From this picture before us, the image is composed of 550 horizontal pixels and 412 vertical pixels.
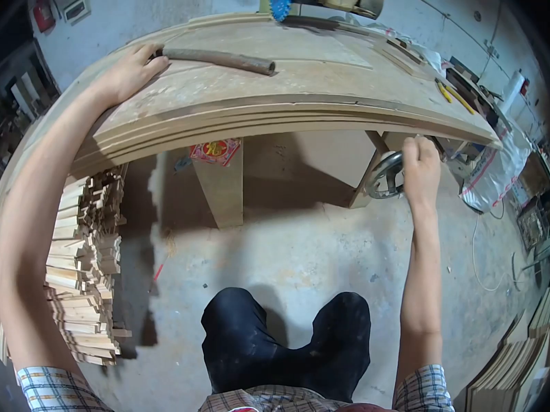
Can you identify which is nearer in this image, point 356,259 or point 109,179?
point 109,179

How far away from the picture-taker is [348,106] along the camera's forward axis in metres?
0.236

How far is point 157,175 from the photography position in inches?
46.34

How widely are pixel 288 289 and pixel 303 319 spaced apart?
15.9 centimetres

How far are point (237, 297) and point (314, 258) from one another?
55.5cm

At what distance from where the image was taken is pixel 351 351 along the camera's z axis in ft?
1.423

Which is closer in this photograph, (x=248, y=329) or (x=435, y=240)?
(x=435, y=240)

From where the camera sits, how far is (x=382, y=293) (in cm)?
91.9

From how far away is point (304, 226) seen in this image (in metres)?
1.071

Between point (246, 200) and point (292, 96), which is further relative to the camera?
point (246, 200)

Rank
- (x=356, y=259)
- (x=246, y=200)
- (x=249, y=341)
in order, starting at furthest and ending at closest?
(x=246, y=200) → (x=356, y=259) → (x=249, y=341)

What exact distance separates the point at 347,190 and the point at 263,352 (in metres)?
0.967

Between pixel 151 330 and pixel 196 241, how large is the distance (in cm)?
50.5

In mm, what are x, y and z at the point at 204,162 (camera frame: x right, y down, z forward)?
(-212, -135, 615)

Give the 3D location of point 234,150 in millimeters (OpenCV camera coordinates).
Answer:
(-115, -162, 598)

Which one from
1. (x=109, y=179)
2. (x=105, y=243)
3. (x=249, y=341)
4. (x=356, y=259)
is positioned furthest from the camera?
(x=356, y=259)

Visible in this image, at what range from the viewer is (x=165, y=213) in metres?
1.056

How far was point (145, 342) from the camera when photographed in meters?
0.704

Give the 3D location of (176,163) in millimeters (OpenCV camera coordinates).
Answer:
(-614, -274, 1222)

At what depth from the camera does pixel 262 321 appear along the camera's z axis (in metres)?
0.502

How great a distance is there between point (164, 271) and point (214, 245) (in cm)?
28.8

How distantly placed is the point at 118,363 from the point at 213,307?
786 millimetres

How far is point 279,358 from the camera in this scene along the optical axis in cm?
42.6
